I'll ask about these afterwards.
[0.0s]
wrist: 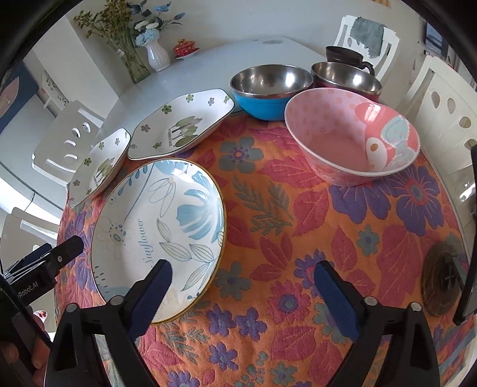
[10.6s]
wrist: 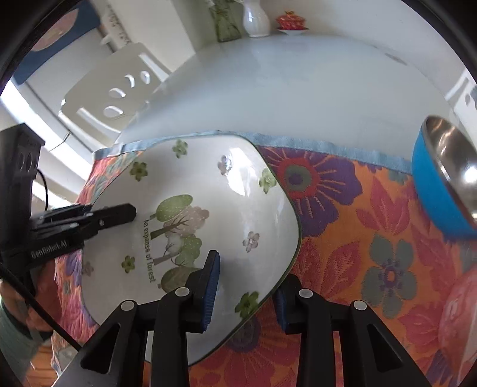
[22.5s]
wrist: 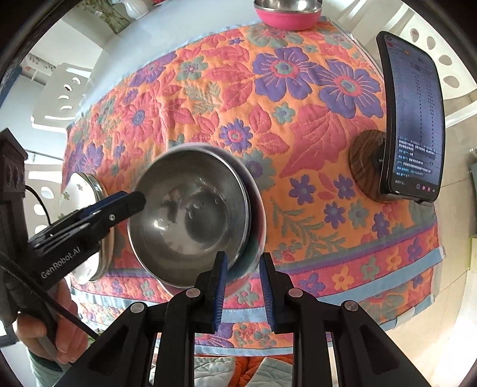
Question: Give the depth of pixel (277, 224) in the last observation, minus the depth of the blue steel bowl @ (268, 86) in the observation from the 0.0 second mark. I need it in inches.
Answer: -1.8 inches.

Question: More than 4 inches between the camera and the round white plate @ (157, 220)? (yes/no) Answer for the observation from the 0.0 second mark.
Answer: Yes.

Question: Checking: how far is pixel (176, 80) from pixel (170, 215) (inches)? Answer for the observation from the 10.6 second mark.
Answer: 15.3 inches.

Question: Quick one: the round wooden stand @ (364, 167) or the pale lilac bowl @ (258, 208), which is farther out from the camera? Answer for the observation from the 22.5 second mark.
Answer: The round wooden stand.

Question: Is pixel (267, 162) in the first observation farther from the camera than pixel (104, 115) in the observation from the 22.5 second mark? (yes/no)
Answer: No.

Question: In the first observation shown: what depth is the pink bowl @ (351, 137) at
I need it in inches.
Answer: 7.9 inches.

